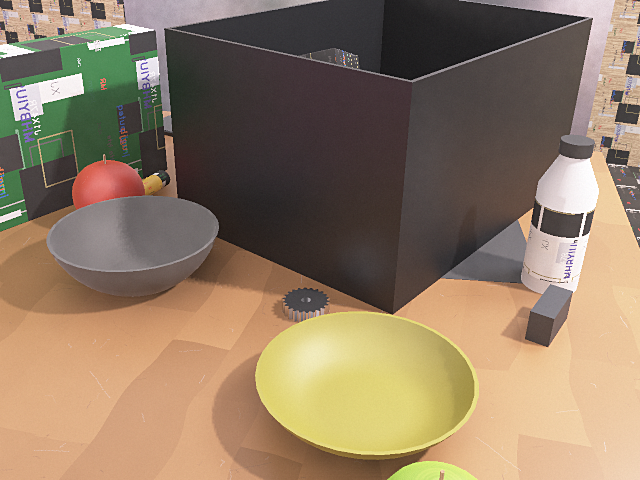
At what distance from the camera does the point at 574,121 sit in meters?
1.265

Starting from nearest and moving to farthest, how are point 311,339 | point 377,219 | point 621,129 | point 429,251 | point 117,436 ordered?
point 117,436, point 311,339, point 377,219, point 429,251, point 621,129

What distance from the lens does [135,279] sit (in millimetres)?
616

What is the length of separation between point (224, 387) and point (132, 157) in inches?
17.42

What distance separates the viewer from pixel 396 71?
1022 millimetres

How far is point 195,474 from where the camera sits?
1.555 feet

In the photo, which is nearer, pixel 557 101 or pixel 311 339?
pixel 311 339

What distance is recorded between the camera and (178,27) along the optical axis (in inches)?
28.44

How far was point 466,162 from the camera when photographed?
675 mm

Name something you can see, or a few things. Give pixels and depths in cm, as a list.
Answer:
- block [548,315]: 60.2 cm

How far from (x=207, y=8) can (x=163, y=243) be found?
28.73 inches

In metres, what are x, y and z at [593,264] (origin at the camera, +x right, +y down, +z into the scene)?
(0.293, 0.026, 0.746)

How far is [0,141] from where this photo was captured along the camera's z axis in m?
0.748

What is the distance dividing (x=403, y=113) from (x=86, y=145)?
1.450 feet

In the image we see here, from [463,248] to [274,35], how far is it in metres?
0.344

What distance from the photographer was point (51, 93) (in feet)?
2.554

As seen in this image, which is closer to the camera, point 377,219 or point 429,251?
point 377,219

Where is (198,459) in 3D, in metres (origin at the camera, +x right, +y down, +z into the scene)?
(-0.085, 0.153, 0.486)
